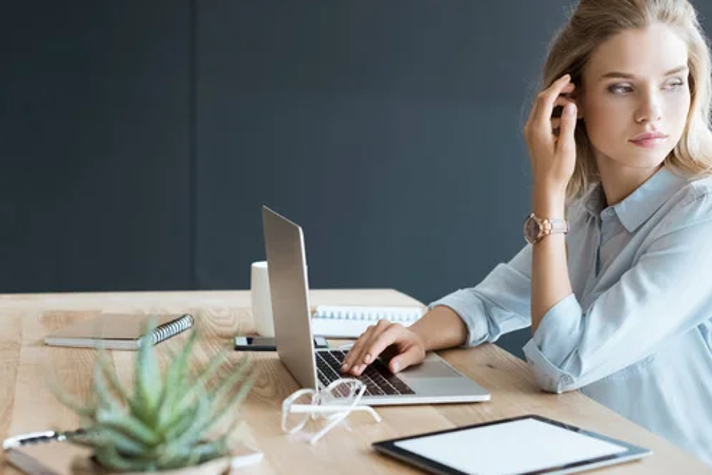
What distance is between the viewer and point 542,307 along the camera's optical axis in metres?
1.71

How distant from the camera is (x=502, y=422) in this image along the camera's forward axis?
1424 millimetres

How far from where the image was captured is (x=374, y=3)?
4113mm

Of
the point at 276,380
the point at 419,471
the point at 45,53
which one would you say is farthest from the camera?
the point at 45,53

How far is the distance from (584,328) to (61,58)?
272 centimetres

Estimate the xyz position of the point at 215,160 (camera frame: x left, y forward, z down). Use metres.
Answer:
(0.52, 4.04, -0.28)

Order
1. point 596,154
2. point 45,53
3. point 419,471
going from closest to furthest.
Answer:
point 419,471 → point 596,154 → point 45,53

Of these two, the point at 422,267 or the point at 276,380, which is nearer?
the point at 276,380

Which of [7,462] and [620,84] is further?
[620,84]

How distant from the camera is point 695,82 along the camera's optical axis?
1.93 m

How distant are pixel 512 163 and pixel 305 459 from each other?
10.2ft

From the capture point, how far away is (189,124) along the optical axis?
400 cm

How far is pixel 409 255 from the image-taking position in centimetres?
421

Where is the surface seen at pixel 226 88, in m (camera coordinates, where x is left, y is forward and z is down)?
(0.47, 4.03, -0.54)

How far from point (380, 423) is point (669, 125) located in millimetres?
764

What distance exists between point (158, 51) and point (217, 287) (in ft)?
2.89

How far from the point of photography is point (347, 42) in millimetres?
4105

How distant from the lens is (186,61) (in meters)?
3.99

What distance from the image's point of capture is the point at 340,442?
136cm

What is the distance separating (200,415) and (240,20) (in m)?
3.26

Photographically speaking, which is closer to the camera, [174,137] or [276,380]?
[276,380]

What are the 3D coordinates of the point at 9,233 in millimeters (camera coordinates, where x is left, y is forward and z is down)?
(1228, 3918, -13)

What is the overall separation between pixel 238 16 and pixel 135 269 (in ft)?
3.26
